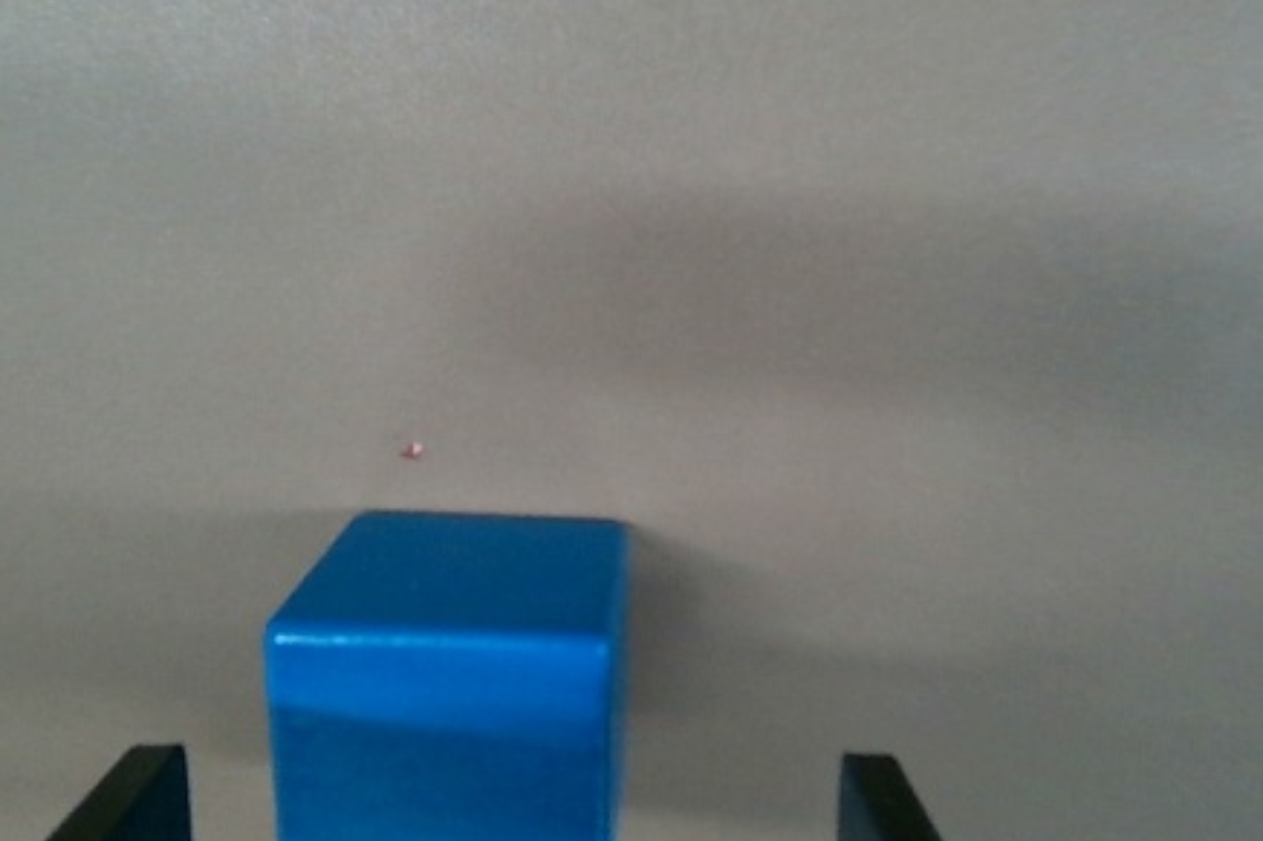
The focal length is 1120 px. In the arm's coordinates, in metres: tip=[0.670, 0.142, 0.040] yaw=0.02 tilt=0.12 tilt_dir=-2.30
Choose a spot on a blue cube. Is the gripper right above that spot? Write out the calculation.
Blue cube: at (446, 764)
Where the gripper would land: (526, 781)
Gap right in the image ≈ -0.010 m
Gap up in the image ≈ 0.005 m
Image right, in the arm's axes = (cos(yaw), sin(yaw)) = (cos(0.02), sin(0.02)) = (1.000, 0.020)
Image up, in the arm's axes = (-sin(yaw), cos(yaw)) = (-0.020, 1.000)
Move = gap right × image right + gap up × image up = -0.010 × (1.000, 0.020) + 0.005 × (-0.020, 1.000) = (-0.010, 0.005) m
New position = tip + move = (0.670, 0.142) + (-0.010, 0.005) = (0.660, 0.147) m
Distance to move = √((-0.010)² + 0.005²) = 0.011 m
Lined up (within 0.02 m)? 0.011 < 0.02, so yes
